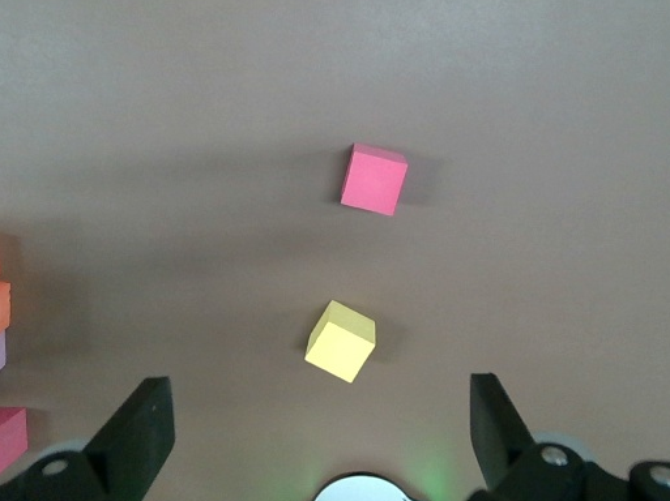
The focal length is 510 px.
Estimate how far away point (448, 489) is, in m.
0.705
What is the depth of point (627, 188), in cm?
59.6
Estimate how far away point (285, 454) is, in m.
0.695
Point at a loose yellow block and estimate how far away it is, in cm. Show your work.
Position in the image: (340, 341)
Edge pixels: (326, 371), (357, 312)
Size in the image = sqrt((357 - 326)^2 + (371 - 312)^2) = 67 px
True size: about 7.9 cm
Distance = focal length * true size / size in the image = 510 * 7.9 / 67 = 60.1 cm
